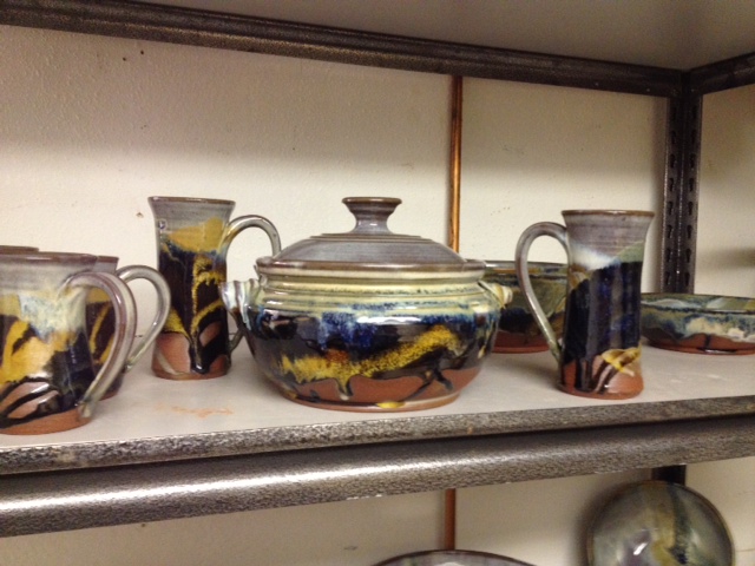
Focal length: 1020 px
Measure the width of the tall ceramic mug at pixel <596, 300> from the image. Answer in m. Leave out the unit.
0.102

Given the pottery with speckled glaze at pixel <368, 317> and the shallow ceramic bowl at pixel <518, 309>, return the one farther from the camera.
shallow ceramic bowl

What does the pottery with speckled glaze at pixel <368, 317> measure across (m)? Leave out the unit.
0.227

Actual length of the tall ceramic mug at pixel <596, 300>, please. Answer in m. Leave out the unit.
0.172

